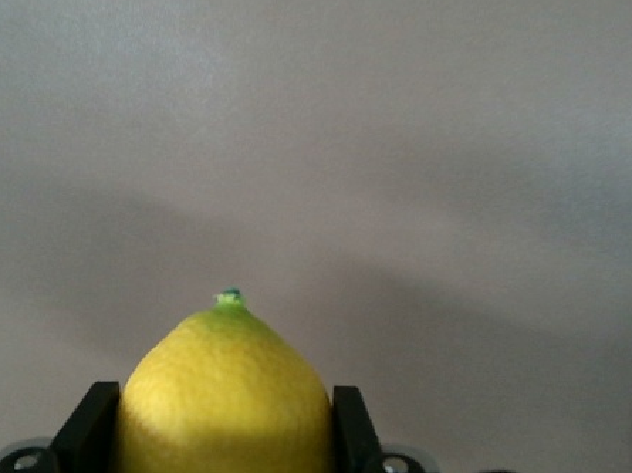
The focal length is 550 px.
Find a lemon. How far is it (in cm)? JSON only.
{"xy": [222, 466], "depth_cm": 12.1}
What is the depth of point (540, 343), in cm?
26.3
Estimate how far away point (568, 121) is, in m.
0.243
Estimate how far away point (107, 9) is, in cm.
26.4
